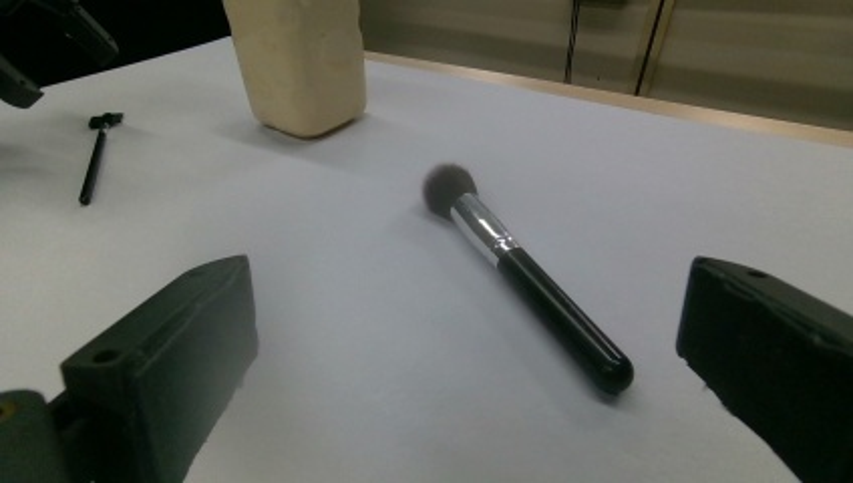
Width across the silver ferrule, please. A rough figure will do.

18 mm

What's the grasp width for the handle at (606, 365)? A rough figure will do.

15 mm

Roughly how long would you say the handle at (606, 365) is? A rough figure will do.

80 mm

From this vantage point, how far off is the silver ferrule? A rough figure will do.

232 mm

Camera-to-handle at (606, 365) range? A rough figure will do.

166 mm

